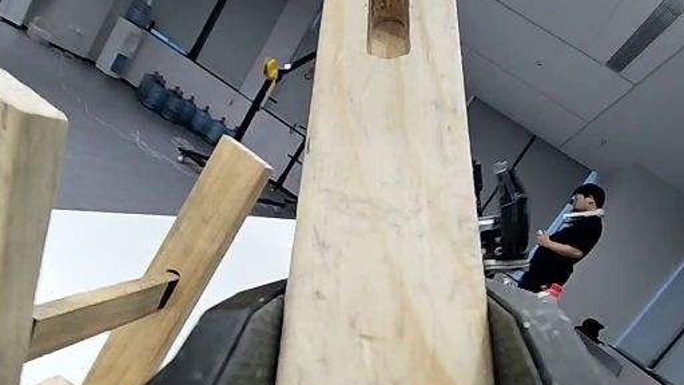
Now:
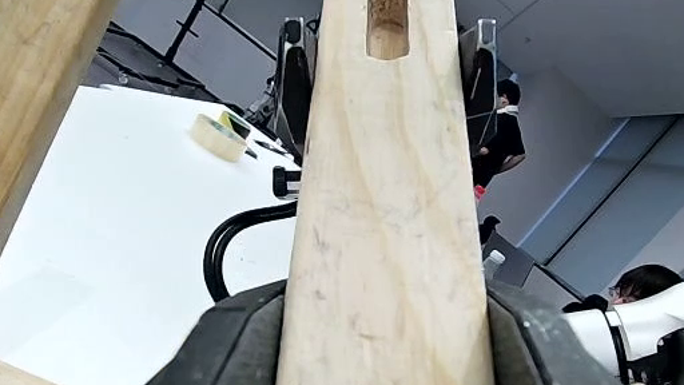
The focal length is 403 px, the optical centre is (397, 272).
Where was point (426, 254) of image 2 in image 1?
moved
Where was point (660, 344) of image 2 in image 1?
out of view
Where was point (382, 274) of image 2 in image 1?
moved
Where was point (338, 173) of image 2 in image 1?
moved
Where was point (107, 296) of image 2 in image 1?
out of view
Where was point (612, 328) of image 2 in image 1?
out of view
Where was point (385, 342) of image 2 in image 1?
moved
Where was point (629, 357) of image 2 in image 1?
out of view
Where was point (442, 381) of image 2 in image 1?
moved
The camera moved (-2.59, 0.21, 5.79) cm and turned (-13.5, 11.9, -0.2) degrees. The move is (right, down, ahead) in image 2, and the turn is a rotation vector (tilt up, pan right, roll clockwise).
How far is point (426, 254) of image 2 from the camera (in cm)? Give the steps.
Same point in image 1: it moved, so can't triangulate
Estimated depth ≈ 8.6 cm
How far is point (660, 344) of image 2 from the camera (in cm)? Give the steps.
Same point in image 1: out of view, so can't triangulate
Estimated depth ≈ 29.4 cm
